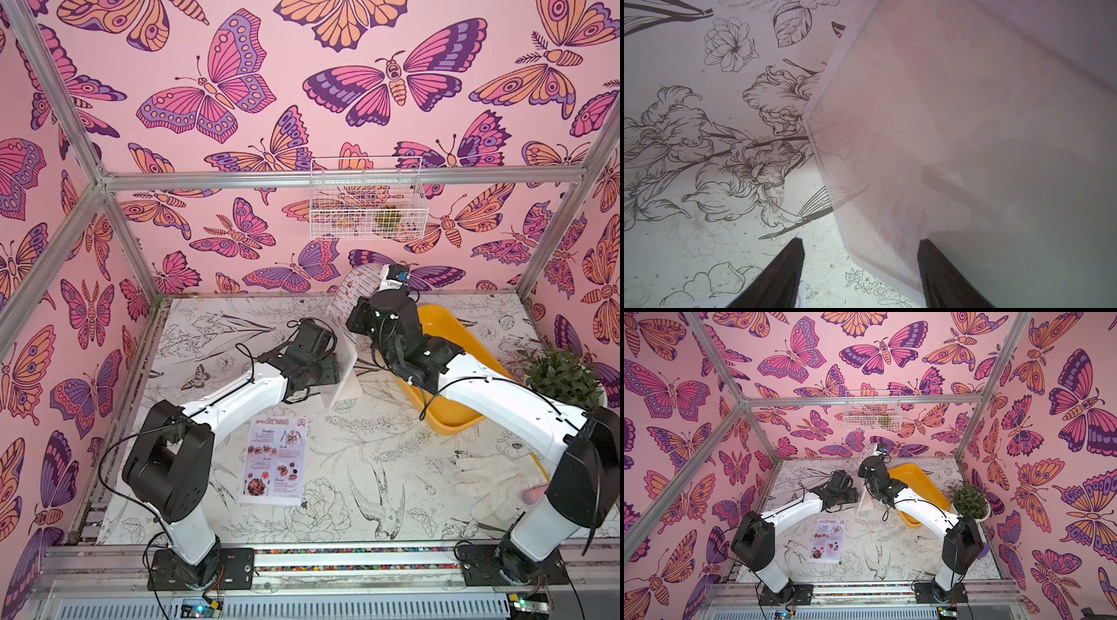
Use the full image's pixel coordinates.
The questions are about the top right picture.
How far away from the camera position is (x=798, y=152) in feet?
0.672

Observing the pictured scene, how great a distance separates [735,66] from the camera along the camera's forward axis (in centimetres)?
20.1

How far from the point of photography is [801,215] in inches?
7.70

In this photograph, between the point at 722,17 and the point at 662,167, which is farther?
the point at 722,17

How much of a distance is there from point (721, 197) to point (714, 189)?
1.1cm

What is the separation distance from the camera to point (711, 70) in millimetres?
194

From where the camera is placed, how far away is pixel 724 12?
20.7 centimetres

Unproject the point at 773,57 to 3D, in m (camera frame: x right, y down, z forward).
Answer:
(-0.109, -0.108, 0.214)

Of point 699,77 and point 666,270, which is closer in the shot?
point 666,270

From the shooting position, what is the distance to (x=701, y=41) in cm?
19.6

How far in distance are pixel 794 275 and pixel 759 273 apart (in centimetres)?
13.4

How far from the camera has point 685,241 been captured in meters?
0.166

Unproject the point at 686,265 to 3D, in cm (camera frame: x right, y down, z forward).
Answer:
(-16.7, 10.3, 16.4)

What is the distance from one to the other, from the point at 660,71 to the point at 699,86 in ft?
0.128

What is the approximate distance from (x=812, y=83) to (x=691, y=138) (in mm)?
141

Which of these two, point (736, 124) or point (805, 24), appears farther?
point (805, 24)

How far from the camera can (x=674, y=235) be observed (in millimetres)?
165

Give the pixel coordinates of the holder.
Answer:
[917, 133]
